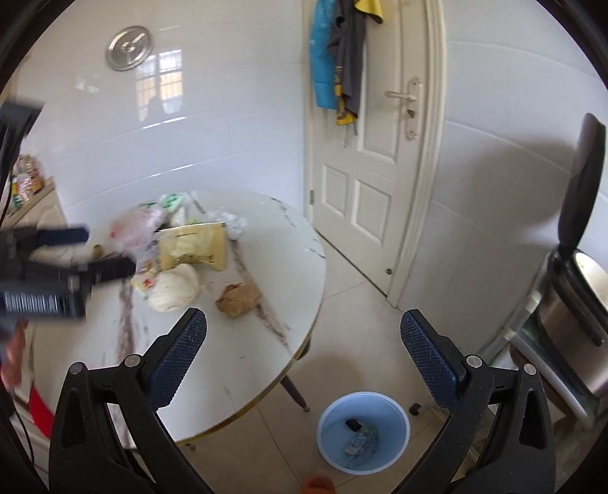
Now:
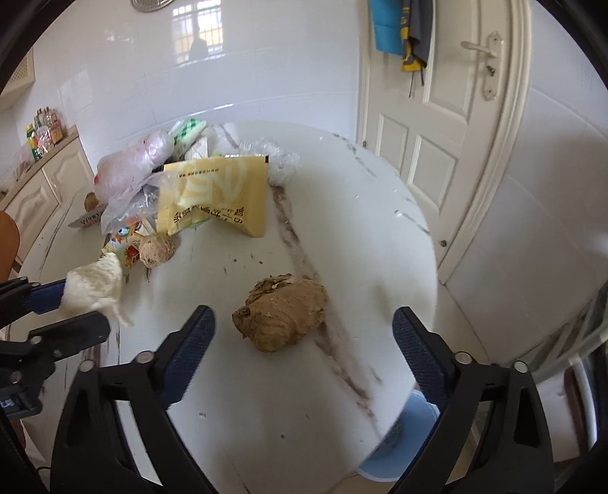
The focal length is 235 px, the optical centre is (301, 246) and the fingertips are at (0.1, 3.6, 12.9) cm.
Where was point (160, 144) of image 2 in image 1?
[158, 213]
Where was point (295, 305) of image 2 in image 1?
[245, 295]
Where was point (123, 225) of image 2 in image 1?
[142, 265]
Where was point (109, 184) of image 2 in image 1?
[125, 239]
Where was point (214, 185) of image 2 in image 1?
[194, 242]
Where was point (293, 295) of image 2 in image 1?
[244, 290]
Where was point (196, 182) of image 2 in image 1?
[183, 241]
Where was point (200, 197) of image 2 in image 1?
[187, 250]
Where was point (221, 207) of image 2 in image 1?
[200, 255]
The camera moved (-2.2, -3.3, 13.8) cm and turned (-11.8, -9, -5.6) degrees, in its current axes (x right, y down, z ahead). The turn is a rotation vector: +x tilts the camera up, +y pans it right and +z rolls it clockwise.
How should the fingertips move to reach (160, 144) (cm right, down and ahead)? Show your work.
Same point in image 1: (158, 213)
Lens distortion: large, but it mostly cancels out here
Corrected for the turn = (158, 213) rotated by (11.8, 9, 5.6) degrees = (204, 154)
Disparity in x = 204 - 160 = 44 px
Pixels from centre = 204 - 301 = -97 px
Depth = (focal length · move right - pixels from centre · move ahead) / disparity = (235 · (-2.2) - (-97) · 13.8) / 44 = (-517 - (-1338.6)) / 44 = 821.6 / 44 = 18.7 cm
Right of the camera ≈ -14.0 cm
Down from the camera ≈ -10.2 cm
From the fingertips = (right, down, depth) - fingertips = (-14.0, -10.2, 18.7) - (0.1, 3.6, 12.9) = (-14.1, -13.8, 5.8) cm
Is that point where the fingertips would close? no
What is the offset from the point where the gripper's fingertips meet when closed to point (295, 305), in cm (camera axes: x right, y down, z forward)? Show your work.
Same point in image 1: (245, 295)
Lens distortion: small
Corrected for the turn = (245, 295) rotated by (11.8, 9, 5.6) degrees = (282, 242)
Disparity in y = 242 - 305 = -63 px
Pixels from centre = 242 - 246 = -4 px
Depth = (focal length · move down - pixels from centre · move ahead) / disparity = (235 · (-3.3) - (-4) · 13.8) / (-63) = (-775.5 - (-55.2)) / (-63) = -720.3 / (-63) = 11.4 cm
Right of the camera = (x - centre x) · depth / focal length = (295 - 301) · 11.4 / 235 = -0.3 cm
Down from the camera = (y - centre y) · depth / focal length = (305 - 246) · 11.4 / 235 = 2.9 cm
From the fingertips = (right, down, depth) - fingertips = (-0.3, 2.9, 11.4) - (0.1, 3.6, 12.9) = (-0.4, -0.7, -1.5) cm
Is that point where the fingertips would close? maybe
